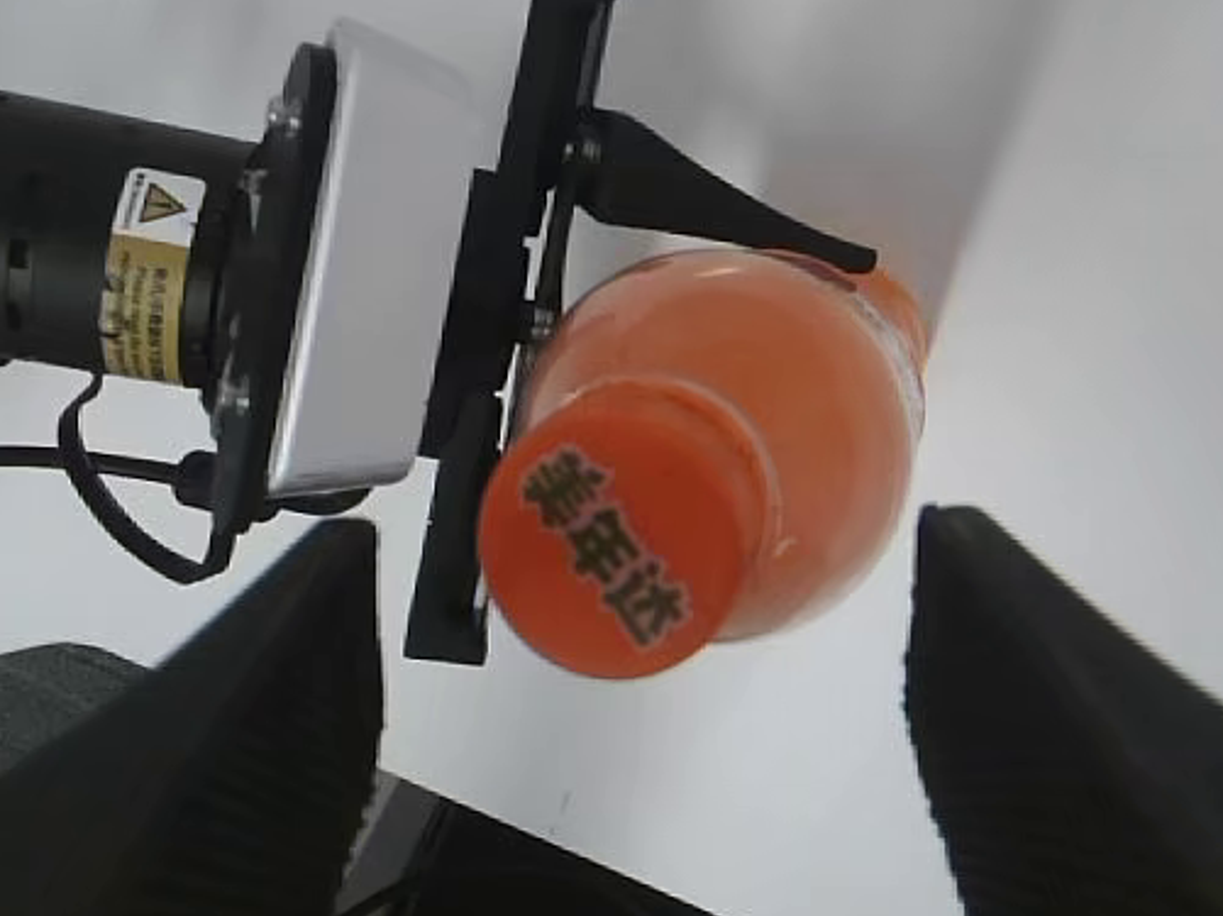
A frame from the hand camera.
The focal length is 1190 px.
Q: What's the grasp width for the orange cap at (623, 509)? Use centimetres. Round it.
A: about 3 cm
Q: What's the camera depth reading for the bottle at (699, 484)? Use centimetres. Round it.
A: about 12 cm
